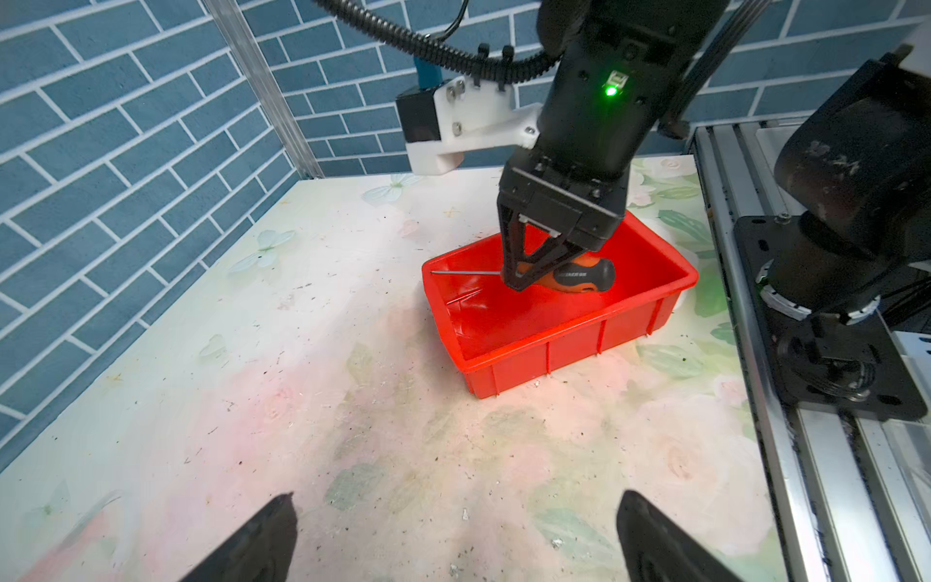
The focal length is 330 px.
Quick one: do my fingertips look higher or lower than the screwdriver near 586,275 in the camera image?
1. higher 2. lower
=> 2. lower
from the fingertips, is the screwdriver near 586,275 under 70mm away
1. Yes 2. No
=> 2. No
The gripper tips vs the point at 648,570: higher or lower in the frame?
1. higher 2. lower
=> 1. higher
